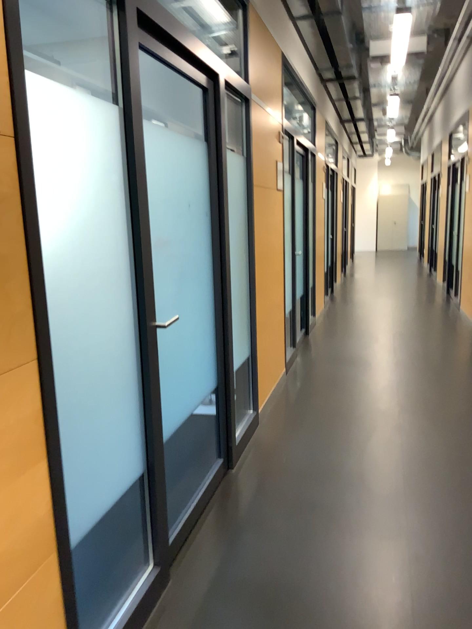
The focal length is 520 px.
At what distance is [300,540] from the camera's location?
2.26 meters

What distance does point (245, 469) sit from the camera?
2.90 m

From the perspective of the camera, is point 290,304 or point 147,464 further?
point 290,304

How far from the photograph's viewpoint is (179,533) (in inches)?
90.0

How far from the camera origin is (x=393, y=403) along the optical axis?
381cm

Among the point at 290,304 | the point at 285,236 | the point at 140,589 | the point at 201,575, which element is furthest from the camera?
the point at 290,304

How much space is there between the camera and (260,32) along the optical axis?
3.54m

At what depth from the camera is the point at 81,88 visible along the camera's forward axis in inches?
56.0

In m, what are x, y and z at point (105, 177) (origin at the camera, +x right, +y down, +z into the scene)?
(-0.40, -0.41, 1.59)

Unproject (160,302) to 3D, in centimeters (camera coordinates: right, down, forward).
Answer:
(-30, -4, 202)

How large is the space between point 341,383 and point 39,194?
11.2 feet

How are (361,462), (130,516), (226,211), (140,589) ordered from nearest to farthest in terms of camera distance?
(140,589) < (130,516) < (226,211) < (361,462)

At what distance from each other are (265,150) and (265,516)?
2.40 m

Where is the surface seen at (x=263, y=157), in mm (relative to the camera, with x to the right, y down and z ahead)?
(177, -1056, 3541)

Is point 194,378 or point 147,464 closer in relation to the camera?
point 147,464

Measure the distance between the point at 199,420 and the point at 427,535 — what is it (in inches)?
67.2

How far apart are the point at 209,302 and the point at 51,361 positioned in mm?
1420

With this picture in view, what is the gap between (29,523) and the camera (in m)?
1.22

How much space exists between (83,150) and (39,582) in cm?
112

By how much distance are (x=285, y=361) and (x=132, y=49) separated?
3308 millimetres

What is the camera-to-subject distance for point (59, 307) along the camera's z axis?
1.33 metres

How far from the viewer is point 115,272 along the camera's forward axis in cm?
167

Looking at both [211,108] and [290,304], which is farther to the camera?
[290,304]
